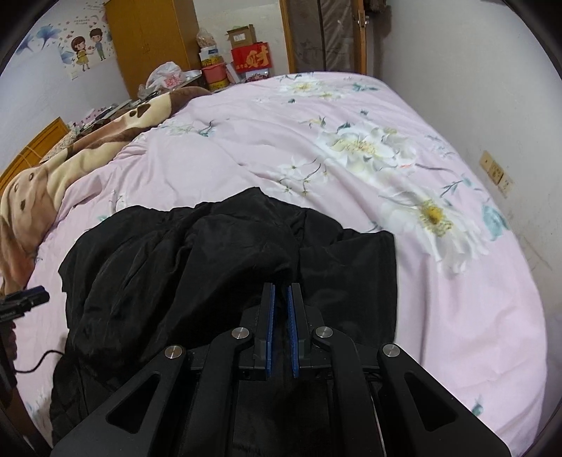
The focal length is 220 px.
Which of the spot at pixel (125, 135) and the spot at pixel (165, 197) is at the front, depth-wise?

the spot at pixel (165, 197)

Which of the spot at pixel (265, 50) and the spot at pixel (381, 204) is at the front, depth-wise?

the spot at pixel (381, 204)

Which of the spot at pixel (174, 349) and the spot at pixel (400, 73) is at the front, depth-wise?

the spot at pixel (174, 349)

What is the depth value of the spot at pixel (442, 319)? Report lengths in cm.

roughly 17.1 cm

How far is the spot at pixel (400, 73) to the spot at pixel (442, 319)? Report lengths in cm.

roughly 210.6 cm

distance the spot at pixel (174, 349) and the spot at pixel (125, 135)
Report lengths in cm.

roughly 96.4 cm

